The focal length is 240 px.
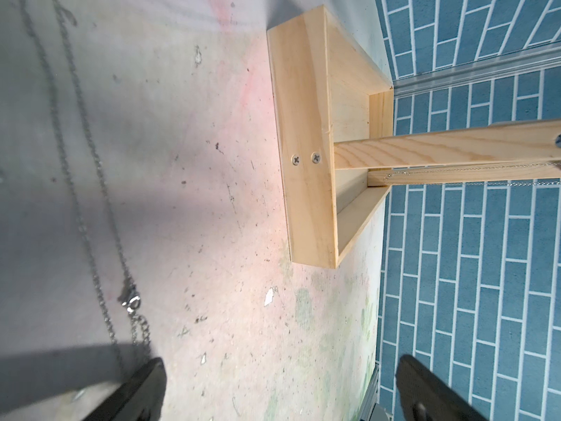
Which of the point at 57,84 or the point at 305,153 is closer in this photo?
the point at 57,84

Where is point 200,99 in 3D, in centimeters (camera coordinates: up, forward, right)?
(4.8, 11.4, -3.8)

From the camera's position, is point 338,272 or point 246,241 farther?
point 338,272

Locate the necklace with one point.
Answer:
[131,301]

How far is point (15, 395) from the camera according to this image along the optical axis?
0.200 ft

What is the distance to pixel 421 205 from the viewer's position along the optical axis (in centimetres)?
63.2

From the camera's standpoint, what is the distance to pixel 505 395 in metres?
0.516

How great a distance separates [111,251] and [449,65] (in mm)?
764

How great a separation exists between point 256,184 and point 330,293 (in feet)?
0.609

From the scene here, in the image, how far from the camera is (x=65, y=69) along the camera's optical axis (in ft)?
0.238

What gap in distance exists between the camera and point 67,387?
7.0cm

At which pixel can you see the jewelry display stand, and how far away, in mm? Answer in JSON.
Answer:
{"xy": [311, 109], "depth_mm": 151}

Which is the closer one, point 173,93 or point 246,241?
point 173,93

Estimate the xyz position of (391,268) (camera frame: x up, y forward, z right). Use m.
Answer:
(-0.157, 0.662, 0.315)

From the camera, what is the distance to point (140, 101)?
3.56 inches

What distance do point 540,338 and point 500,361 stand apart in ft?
0.307

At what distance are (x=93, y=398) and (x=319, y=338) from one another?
224 mm

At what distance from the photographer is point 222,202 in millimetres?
127

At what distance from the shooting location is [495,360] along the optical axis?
53.0cm
